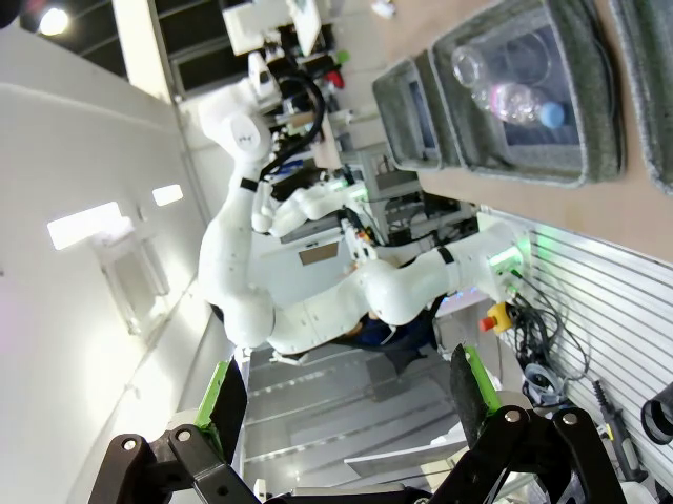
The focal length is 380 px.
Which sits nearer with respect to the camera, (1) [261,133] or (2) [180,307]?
(1) [261,133]

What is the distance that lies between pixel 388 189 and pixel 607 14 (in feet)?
7.109

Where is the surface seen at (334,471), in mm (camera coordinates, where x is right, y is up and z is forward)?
(4, -1917, 3189)

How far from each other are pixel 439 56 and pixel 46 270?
2.285 m

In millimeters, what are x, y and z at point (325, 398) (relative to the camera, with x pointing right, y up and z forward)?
(-103, -1540, 4218)

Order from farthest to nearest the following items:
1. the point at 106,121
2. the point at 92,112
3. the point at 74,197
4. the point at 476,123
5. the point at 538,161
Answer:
the point at 106,121, the point at 92,112, the point at 74,197, the point at 476,123, the point at 538,161

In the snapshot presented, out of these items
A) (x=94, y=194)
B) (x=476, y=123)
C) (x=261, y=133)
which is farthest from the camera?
(x=94, y=194)

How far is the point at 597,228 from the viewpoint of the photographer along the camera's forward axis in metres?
0.415

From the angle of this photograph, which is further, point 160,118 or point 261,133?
point 160,118

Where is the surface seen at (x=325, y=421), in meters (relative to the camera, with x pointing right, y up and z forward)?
(-0.095, -1.674, 3.850)

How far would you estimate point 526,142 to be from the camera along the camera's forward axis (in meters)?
0.504

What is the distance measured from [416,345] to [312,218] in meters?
1.442

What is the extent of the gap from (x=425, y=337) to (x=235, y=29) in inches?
177.27

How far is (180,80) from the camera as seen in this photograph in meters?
5.674

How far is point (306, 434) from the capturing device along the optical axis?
3704mm

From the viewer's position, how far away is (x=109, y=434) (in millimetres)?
1821

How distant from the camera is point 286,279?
552.4cm

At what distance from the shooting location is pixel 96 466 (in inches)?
61.80

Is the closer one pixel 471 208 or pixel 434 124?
pixel 434 124

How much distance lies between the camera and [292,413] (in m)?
4.022

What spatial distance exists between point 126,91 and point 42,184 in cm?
279.6

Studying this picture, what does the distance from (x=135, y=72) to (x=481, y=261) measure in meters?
6.336

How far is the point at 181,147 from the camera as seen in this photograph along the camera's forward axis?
6075mm
